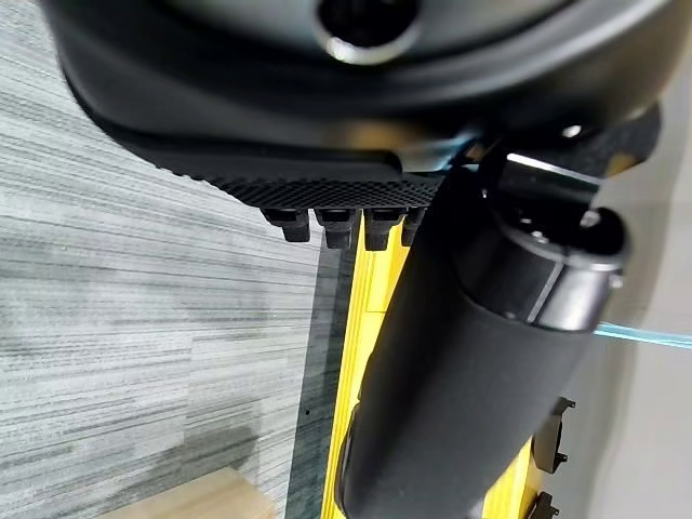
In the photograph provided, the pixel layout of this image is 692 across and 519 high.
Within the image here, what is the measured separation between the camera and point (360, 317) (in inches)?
31.75

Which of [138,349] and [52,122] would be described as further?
[138,349]

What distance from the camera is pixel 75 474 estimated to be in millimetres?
540

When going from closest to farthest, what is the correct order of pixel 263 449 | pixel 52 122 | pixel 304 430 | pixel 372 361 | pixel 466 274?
pixel 466 274 < pixel 372 361 < pixel 52 122 < pixel 263 449 < pixel 304 430

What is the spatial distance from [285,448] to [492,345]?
1.006m

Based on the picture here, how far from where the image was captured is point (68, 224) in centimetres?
49.7

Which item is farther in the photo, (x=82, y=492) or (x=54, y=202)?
(x=82, y=492)

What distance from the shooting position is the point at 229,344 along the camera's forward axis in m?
0.741

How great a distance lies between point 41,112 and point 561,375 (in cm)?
67.9

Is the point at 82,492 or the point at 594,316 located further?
the point at 82,492

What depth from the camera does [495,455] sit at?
75 mm

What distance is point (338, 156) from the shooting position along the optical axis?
0.063 meters

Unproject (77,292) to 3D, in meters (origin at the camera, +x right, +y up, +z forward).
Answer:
(-0.459, -0.032, 0.518)

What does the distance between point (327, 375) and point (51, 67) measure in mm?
896

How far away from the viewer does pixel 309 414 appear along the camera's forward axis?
973 millimetres

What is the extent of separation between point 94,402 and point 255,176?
69.1cm

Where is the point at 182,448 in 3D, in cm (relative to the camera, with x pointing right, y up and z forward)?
(-38.2, -36.8, 68.2)

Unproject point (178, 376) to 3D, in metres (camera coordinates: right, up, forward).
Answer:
(-0.375, -0.211, 0.659)

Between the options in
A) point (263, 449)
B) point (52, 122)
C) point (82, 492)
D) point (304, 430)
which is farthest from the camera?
point (304, 430)

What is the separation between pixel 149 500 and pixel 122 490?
0.060 metres

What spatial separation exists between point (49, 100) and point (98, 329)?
355 millimetres

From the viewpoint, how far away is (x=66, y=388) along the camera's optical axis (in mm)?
521

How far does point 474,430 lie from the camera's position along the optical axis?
2.84 inches
